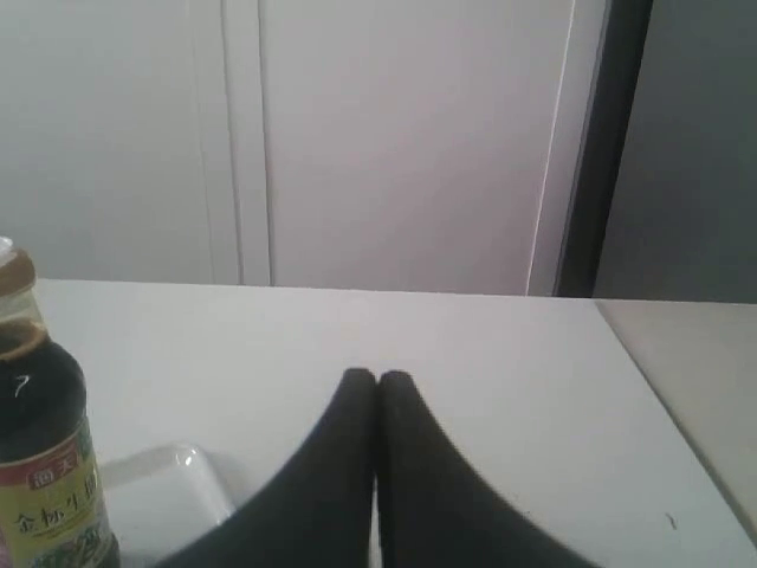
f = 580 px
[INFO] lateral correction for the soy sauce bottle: Left.
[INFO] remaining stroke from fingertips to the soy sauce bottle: 14cm.
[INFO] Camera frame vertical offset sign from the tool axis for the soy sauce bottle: Down.
